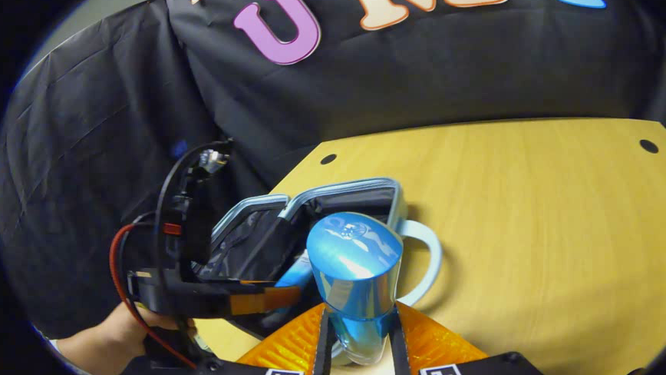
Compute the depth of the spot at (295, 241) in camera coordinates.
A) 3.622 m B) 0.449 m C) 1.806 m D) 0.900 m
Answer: B) 0.449 m
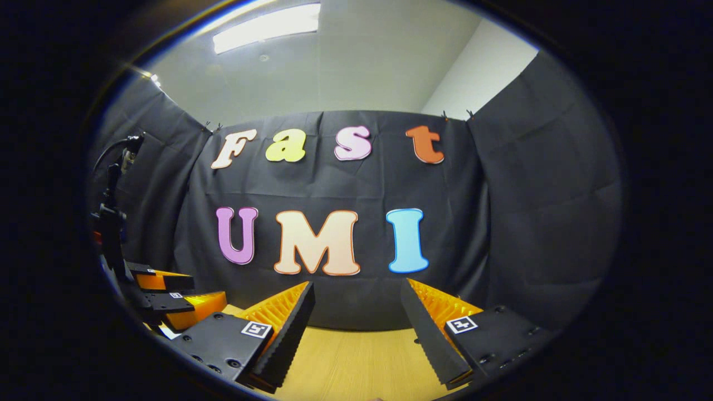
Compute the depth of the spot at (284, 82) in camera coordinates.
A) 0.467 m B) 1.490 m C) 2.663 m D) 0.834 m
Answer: B) 1.490 m
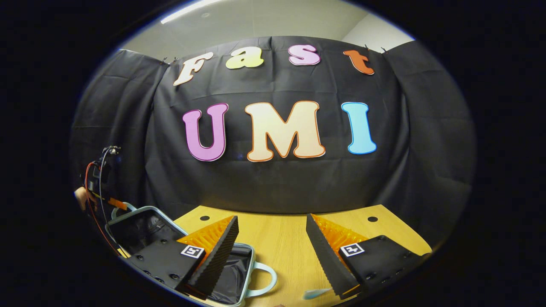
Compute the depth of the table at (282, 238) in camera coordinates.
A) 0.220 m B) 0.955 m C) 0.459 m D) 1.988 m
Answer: C) 0.459 m
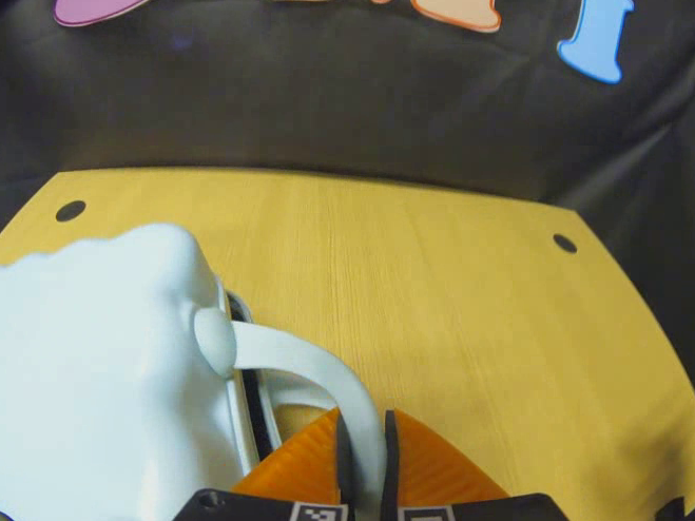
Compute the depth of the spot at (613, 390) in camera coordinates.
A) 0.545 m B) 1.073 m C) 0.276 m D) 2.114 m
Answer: C) 0.276 m
